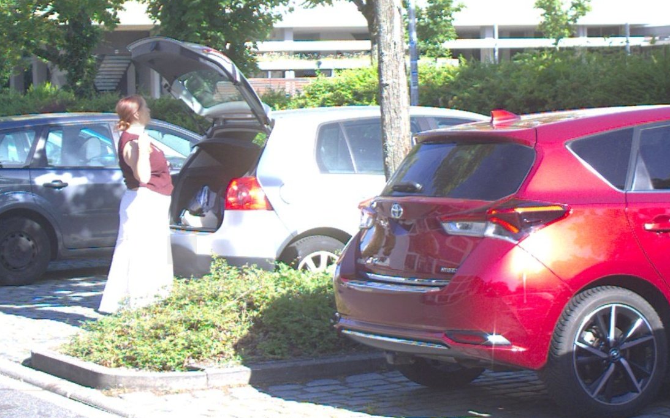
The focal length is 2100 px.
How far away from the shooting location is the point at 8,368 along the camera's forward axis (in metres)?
13.4

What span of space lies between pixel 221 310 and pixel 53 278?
6.41 m

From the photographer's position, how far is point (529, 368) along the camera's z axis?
9707 millimetres

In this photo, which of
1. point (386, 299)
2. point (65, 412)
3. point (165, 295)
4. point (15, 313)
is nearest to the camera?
point (386, 299)

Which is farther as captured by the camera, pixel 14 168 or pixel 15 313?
pixel 14 168

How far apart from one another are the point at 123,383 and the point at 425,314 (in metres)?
2.35

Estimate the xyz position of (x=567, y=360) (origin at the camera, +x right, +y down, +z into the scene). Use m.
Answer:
(1.07, 0.69, 9.77)

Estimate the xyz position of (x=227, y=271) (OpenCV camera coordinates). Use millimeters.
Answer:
(-742, 431, 14536)

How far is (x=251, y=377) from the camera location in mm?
11716

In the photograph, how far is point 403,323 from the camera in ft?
34.2

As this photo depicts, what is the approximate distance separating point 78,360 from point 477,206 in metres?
3.71

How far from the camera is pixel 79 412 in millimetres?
11605

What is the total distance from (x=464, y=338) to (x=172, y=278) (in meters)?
4.93

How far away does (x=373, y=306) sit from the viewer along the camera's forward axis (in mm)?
10519

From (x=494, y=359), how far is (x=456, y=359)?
44cm

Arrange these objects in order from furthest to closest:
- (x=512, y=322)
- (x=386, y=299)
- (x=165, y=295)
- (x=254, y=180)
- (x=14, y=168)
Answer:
(x=14, y=168)
(x=254, y=180)
(x=165, y=295)
(x=386, y=299)
(x=512, y=322)

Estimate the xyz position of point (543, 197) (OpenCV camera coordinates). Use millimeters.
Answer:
(979, -52, 9928)

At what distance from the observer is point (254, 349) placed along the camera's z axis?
1217 centimetres

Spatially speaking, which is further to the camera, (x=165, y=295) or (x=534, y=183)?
(x=165, y=295)

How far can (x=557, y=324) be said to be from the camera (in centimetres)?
971

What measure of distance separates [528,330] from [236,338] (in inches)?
117

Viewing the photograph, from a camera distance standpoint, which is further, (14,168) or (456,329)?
(14,168)

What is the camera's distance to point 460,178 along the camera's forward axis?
34.3ft
